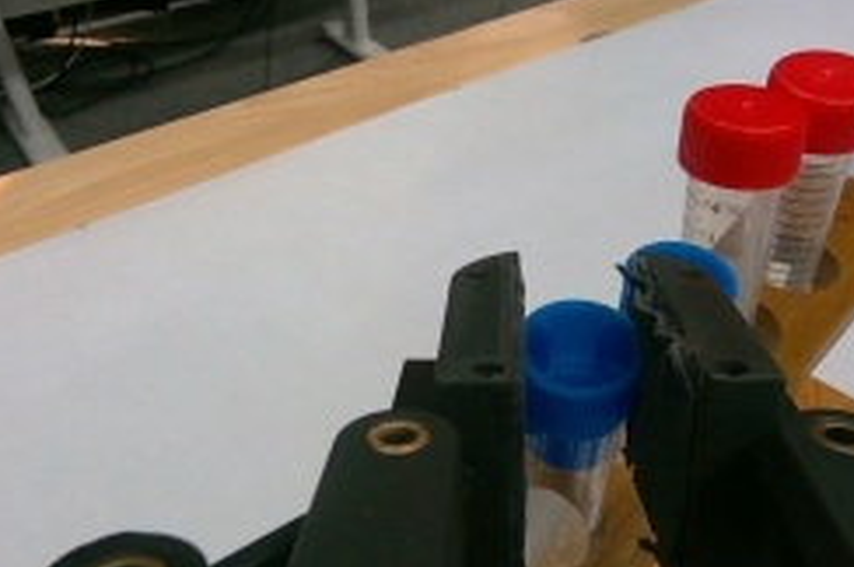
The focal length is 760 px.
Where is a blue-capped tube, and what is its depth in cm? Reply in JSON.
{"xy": [575, 400], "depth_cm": 9.1}
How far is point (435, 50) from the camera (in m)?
0.499
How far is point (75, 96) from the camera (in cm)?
167.6
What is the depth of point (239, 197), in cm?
33.2
